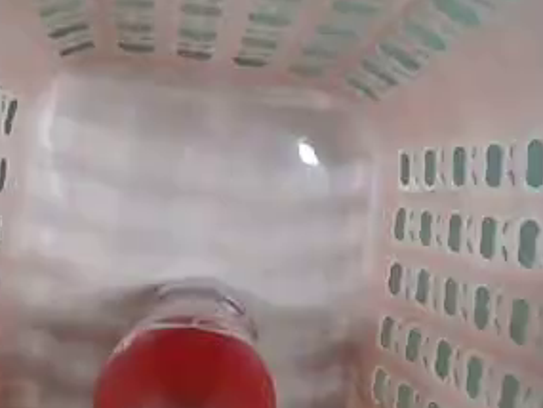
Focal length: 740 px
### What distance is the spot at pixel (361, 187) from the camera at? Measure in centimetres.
32.1

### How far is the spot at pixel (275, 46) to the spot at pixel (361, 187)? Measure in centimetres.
8.0

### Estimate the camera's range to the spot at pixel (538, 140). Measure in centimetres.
20.8

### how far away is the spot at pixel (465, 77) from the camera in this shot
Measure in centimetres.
23.5

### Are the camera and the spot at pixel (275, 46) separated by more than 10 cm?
yes

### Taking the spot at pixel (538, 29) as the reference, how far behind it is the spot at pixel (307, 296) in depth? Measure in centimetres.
13.1

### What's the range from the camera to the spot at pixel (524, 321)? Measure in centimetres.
20.7

